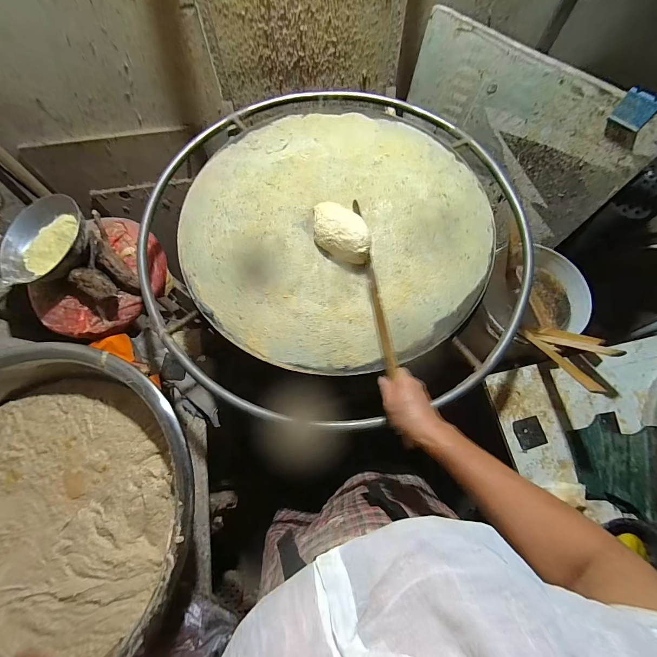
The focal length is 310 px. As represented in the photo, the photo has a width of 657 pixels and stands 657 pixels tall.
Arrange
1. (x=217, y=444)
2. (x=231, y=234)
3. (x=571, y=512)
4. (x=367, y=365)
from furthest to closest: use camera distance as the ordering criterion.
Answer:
(x=217, y=444) → (x=231, y=234) → (x=367, y=365) → (x=571, y=512)

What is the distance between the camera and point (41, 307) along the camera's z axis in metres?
0.752

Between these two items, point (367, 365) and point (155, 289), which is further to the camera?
point (155, 289)

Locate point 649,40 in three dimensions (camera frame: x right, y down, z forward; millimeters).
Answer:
(1098, -985, 1070)

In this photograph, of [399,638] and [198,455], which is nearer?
[399,638]

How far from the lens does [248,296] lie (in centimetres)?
59.6

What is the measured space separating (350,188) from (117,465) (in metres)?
0.737

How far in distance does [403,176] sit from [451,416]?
1.897 ft

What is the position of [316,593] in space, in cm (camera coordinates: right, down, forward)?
(-0.9, 20.5, 24.2)

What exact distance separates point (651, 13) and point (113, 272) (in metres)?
1.819

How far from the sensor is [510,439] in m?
0.678

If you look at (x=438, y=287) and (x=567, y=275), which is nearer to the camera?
(x=438, y=287)

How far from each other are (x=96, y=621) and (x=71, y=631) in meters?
0.055

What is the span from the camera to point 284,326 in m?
0.577

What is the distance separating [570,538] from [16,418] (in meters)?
0.943

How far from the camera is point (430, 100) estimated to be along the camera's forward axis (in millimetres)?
888

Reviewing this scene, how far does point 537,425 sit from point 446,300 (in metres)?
0.364

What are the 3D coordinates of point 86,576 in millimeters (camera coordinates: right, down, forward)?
(-426, 435, 550)

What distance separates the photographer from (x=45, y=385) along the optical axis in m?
0.668

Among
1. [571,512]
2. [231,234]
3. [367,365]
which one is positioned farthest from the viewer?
[231,234]

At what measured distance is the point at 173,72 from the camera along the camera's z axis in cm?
81.5

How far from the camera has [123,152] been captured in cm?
97.2

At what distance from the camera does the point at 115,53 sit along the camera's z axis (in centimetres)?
75.0
